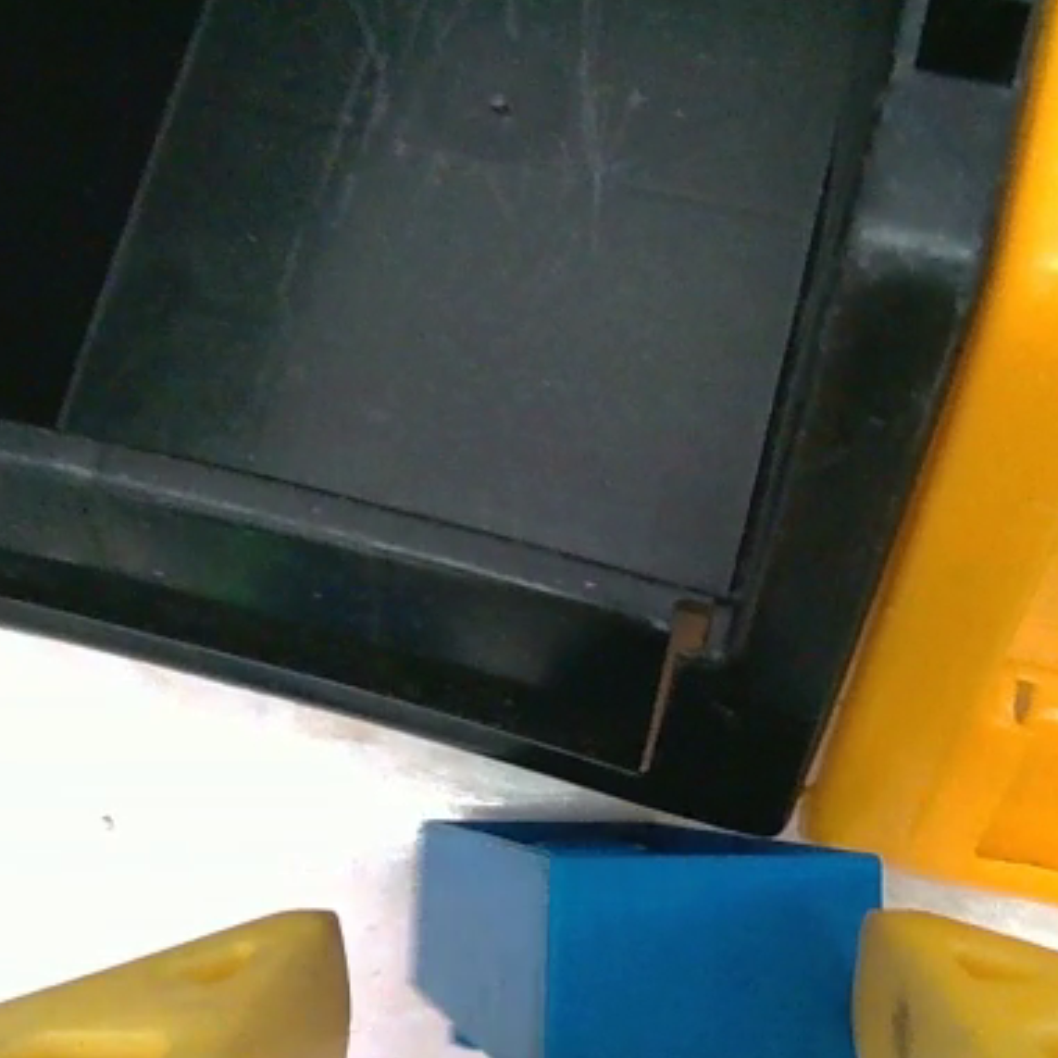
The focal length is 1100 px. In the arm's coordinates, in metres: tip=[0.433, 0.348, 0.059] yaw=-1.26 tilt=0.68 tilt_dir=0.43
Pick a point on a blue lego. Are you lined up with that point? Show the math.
Blue lego: pixel (637, 959)
Where the gripper would land if lowered vertically: (602, 966)
Offset right in the picture ≈ 0.003 m
Offset up in the picture ≈ 0.000 m
Picture right, in the arm's axes = (cos(yaw), sin(yaw)) = (cos(-1.26), sin(-1.26)) = (0.306, -0.952)
Picture up, in the arm's axes = (-sin(yaw), cos(yaw)) = (0.952, 0.306)
Move = offset right * picture right + offset up * picture up = 0.003 * (0.306, -0.952) + 0.000 * (0.952, 0.306) = (0.001, -0.003) m
Goal = tip + move = (0.433, 0.348) + (0.001, -0.003) = (0.434, 0.345) m
Distance to move = sqrt(0.001^2 + (-0.003)^2) = 0.003 m
Lined up (within 0.02 m)? 0.003 < 0.02, so yes
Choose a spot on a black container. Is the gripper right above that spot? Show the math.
Black container: pixel (401, 529)
Where the gripper would land if lowered vertically: (602, 966)
Offset right in the picture ≈ -0.019 m
Offset up in the picture ≈ 0.039 m
Picture right, in the arm's axes = (cos(yaw), sin(yaw)) = (cos(-1.26), sin(-1.26)) = (0.306, -0.952)
Picture up, in the arm's axes = (-sin(yaw), cos(yaw)) = (0.952, 0.306)
Move = offset right * picture right + offset up * picture up = -0.019 * (0.306, -0.952) + 0.039 * (0.952, 0.306) = (0.031, 0.030) m
Goal = tip + move = (0.433, 0.348) + (0.031, 0.030) = (0.464, 0.378) m
Distance to move = sqrt(0.031^2 + 0.030^2) = 0.043 m
Lined up (within 0.02 m)? 0.043 >= 0.02, so no
